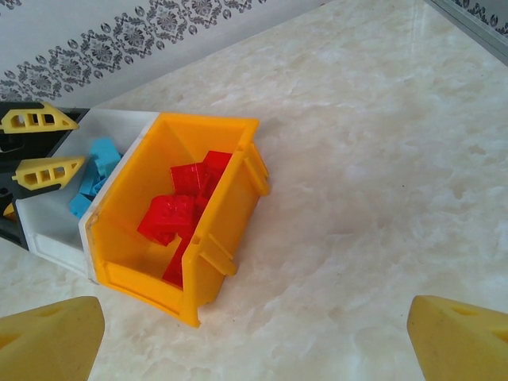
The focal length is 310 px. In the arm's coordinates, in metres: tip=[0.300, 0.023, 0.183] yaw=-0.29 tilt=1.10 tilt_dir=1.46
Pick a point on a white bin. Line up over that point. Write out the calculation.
White bin: pixel (48, 230)
Where the gripper would land: (333, 371)
Gap right in the image ≈ -0.299 m
Gap up in the image ≈ 0.148 m
Image right, in the arm's axes = (cos(yaw), sin(yaw)) = (cos(-0.29), sin(-0.29)) = (0.958, -0.286)
Image up, in the arm's axes = (-sin(yaw), cos(yaw)) = (0.286, 0.958)
Move = gap right × image right + gap up × image up = -0.299 × (0.958, -0.286) + 0.148 × (0.286, 0.958) = (-0.244, 0.227) m
Goal = tip + move = (0.300, 0.023) + (-0.244, 0.227) = (0.056, 0.250) m
Distance to move = √((-0.244)² + 0.227²) = 0.333 m
Lined up to begin with (within 0.02 m)? 0.333 ≥ 0.02, so no
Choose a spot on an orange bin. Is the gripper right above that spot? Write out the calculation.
Orange bin: pixel (230, 190)
Where the gripper would land: (333, 371)
Gap right in the image ≈ -0.057 m
Gap up in the image ≈ 0.128 m
Image right, in the arm's axes = (cos(yaw), sin(yaw)) = (cos(-0.29), sin(-0.29)) = (0.958, -0.286)
Image up, in the arm's axes = (-sin(yaw), cos(yaw)) = (0.286, 0.958)
Move = gap right × image right + gap up × image up = -0.057 × (0.958, -0.286) + 0.128 × (0.286, 0.958) = (-0.018, 0.139) m
Goal = tip + move = (0.300, 0.023) + (-0.018, 0.139) = (0.282, 0.162) m
Distance to move = √((-0.018)² + 0.139²) = 0.140 m
Lined up (within 0.02 m)? 0.140 ≥ 0.02, so no
